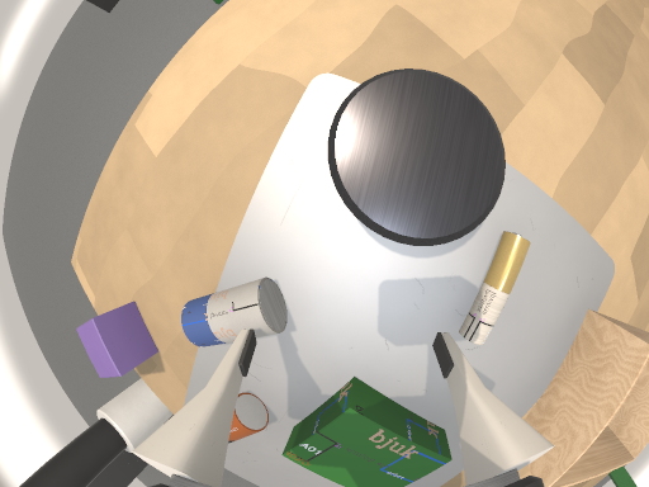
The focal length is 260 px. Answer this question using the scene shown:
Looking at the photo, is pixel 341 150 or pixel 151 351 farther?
pixel 151 351

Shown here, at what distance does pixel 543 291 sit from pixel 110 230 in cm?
35.4

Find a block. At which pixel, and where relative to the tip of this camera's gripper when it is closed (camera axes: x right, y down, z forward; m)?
[117,341], offset (-0.181, 0.031, 0.029)

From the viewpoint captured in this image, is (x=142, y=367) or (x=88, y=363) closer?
(x=142, y=367)

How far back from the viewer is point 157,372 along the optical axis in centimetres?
19.7

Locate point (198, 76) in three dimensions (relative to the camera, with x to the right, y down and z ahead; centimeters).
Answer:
(-9.5, -12.6, 15.0)

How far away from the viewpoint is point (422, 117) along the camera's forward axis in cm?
9.8

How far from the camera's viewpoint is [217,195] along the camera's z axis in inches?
6.23

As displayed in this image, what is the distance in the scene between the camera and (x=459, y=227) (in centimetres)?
10.1

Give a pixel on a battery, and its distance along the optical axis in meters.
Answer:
(235, 313), 0.130 meters

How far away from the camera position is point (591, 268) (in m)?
0.115

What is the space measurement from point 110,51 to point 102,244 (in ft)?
6.891

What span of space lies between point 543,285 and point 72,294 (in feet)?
8.385

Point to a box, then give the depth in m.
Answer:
(366, 440), 0.126 m

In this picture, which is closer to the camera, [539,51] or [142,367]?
[539,51]

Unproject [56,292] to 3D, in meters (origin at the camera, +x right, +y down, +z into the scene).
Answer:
(-2.533, 0.461, 1.460)

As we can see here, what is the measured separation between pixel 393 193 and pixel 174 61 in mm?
208

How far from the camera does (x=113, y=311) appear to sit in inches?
6.34

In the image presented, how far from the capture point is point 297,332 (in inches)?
6.29

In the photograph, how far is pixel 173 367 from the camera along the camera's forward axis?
19.0 centimetres

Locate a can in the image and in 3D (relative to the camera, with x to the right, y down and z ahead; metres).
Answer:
(416, 157), at (0.039, -0.036, 0.101)
